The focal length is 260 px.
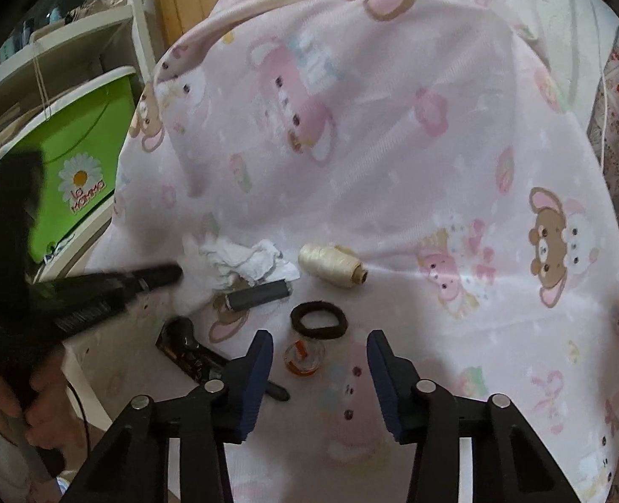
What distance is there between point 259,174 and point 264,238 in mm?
63

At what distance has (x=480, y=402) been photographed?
6.2 cm

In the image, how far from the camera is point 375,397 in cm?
12.7

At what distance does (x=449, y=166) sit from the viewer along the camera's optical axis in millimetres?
129

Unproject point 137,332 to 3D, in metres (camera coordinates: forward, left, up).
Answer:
(0.192, 0.159, -0.071)

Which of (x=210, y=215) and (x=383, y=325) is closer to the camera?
(x=383, y=325)

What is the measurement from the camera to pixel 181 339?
0.169m

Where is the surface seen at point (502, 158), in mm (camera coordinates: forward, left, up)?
(115, -113, 58)

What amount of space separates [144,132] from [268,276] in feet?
0.668

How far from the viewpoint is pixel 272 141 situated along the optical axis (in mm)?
165

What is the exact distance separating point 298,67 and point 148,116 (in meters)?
0.187

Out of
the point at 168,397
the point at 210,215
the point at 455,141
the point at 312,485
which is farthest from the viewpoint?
the point at 210,215

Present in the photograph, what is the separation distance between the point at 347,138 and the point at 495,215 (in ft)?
0.353

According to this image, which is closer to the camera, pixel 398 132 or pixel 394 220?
pixel 398 132

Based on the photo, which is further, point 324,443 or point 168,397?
point 168,397

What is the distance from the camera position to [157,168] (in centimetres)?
23.3

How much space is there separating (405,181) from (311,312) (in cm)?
10.9

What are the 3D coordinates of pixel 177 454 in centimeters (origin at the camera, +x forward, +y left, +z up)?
(11.1, 8.6, -12.6)

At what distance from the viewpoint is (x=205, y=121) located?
18.4 cm

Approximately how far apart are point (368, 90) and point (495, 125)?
0.074 metres

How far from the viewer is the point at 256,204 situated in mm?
211

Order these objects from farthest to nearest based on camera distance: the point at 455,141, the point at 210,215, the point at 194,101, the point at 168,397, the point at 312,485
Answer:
1. the point at 210,215
2. the point at 194,101
3. the point at 168,397
4. the point at 455,141
5. the point at 312,485

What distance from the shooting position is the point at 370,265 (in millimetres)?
197
